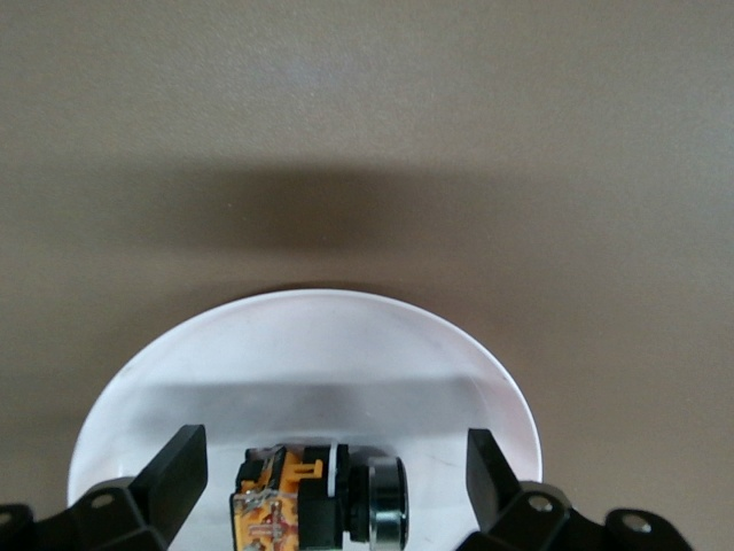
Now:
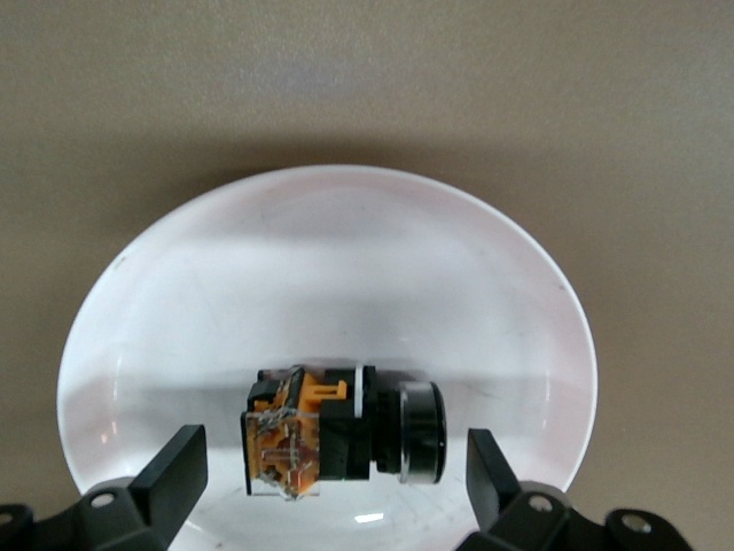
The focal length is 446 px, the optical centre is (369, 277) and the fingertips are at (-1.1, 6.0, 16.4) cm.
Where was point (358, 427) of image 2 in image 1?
[332, 501]
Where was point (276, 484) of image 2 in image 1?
out of view
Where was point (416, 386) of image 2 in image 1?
[383, 461]
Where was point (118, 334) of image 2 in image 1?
[122, 424]
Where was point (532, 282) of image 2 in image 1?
[482, 370]
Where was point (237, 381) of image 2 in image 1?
[227, 460]
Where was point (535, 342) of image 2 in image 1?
[487, 418]
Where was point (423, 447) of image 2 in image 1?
[388, 519]
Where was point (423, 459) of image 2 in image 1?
[389, 530]
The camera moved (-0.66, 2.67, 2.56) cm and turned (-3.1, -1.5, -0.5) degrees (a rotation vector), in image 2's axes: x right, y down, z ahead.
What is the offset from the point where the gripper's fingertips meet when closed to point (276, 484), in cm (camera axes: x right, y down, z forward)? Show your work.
In image 1: out of view, so can't triangulate
Estimated depth ≈ 14.9 cm
Right of the camera = (x − centre x) × depth ÷ focal length = (276 − 369) × 14.9 ÷ 446 = -3.1 cm
Down from the camera = (y − centre y) × depth ÷ focal length = (484 − 277) × 14.9 ÷ 446 = 6.9 cm
Offset = (right, down, depth) − fingertips = (-3.1, 6.9, 14.9) − (-1.1, 6.0, 16.4) = (-2.0, 0.9, -1.5) cm
Would the fingertips close on that exact spot? maybe
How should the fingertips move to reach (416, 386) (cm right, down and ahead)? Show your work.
In image 1: (383, 461)
Lens distortion: small
Corrected for the turn = (383, 461) rotated by (3.1, 1.5, 0.5) degrees = (393, 434)
Parallax in y = 434 − 386 = 48 px
Pixels from centre = 434 − 277 = 157 px
Depth = (focal length × move down − pixels from centre × move ahead) ÷ parallax = (446 × 2.67 − 157 × 2.56) ÷ 48 = (1190.82 − 401.92) ÷ 48 = 788.9 ÷ 48 = 16.4 cm
Right of the camera = (x − centre x) × depth ÷ focal length = (416 − 369) × 16.4 ÷ 446 = 1.7 cm
Down from the camera = (y − centre y) × depth ÷ focal length = (386 − 277) × 16.4 ÷ 446 = 4.0 cm
Offset = (right, down, depth) − fingertips = (1.7, 4.0, 16.4) − (-1.1, 6.0, 16.4) = (2.8, -2.0, 0.0) cm
Would the fingertips close on that exact spot? no
